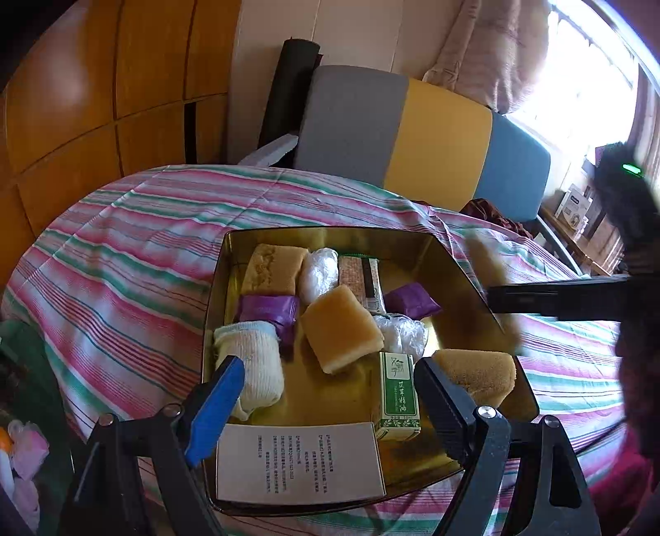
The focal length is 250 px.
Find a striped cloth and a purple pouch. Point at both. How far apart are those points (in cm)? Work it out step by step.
Striped cloth: pixel (113, 283), depth ≈ 24.1 cm
Purple pouch: pixel (276, 309), depth ≈ 23.0 cm
Difference in the image plane ≈ 23.1 cm
Depth difference = 24.1 − 23.0 = 1.1 cm
Straight-line distance = √(difference in the image plane² + depth difference²) = √(23.1² + 1.1²) = 23.1 cm
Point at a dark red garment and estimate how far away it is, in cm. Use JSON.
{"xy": [479, 209], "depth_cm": 66.7}
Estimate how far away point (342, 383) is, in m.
0.218
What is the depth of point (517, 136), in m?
0.707
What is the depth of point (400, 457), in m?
0.173
